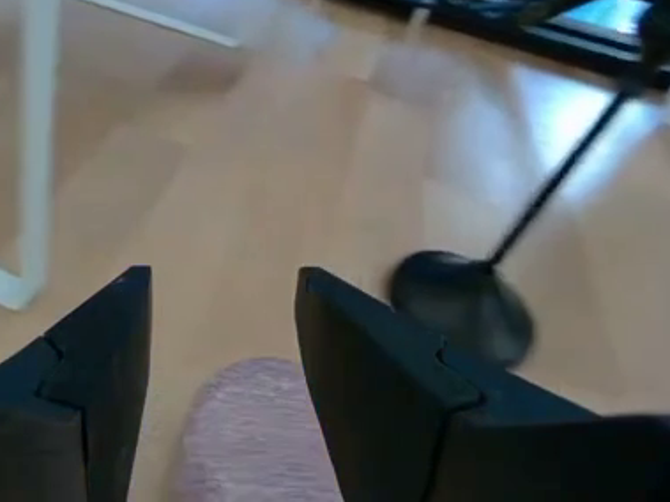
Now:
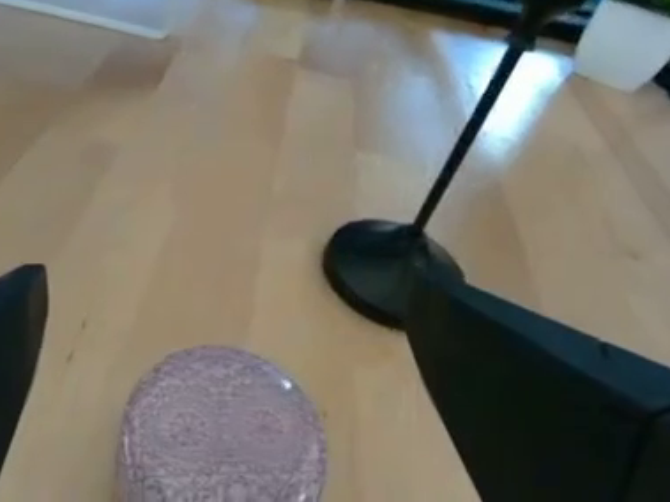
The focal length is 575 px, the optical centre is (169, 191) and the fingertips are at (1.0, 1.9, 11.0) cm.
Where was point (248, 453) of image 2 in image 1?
[308, 469]
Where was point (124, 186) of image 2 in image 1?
[193, 190]
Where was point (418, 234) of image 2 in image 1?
[488, 271]
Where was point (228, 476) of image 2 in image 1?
[291, 490]
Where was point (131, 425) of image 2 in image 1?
[196, 427]
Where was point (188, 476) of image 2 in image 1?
[249, 484]
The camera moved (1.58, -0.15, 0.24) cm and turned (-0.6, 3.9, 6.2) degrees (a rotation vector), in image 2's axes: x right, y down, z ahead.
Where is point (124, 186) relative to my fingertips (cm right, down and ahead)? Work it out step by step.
Match in image 1: (193, 190)
Lens distortion: small
Corrected for the turn = (193, 190) rotated by (0.6, -3.9, -6.2) degrees = (153, 184)
Shift in x = 153 - 124 = 29 px
Pixels from centre = 153 - 169 = -16 px
Depth = (focal length × move right - pixels from centre × move ahead) / shift = (575 × 1.58 - (-16) × 0.24) / 29 = (908.5 - (-3.84)) / 29 = 912.34 / 29 = 31.5 cm
Right of the camera = (x - centre x) × depth / focal length = (124 - 169) × 31.5 / 575 = -2.5 cm
Down from the camera = (y - centre y) × depth / focal length = (186 - 191) × 31.5 / 575 = -0.3 cm
Offset = (right, down, depth) - fingertips = (-2.5, -0.3, 31.5) - (1.0, 1.9, 11.0) = (-3.5, -2.2, 20.5) cm
Between the fingers? no
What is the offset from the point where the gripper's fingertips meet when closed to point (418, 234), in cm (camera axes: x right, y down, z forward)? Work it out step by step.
Match in image 1: (488, 271)
Lens distortion: small, but the shift is too small to rely on once the turn is undone
Depth by eye ≈ 27.3 cm
Right of the camera = (x - centre x) × depth / focal length = (418 - 169) × 27.3 / 575 = 11.8 cm
Down from the camera = (y - centre y) × depth / focal length = (234 - 191) × 27.3 / 575 = 2.0 cm
Offset = (right, down, depth) - fingertips = (11.8, 2.0, 27.3) - (1.0, 1.9, 11.0) = (10.8, 0.1, 16.3) cm
Between the fingers? no
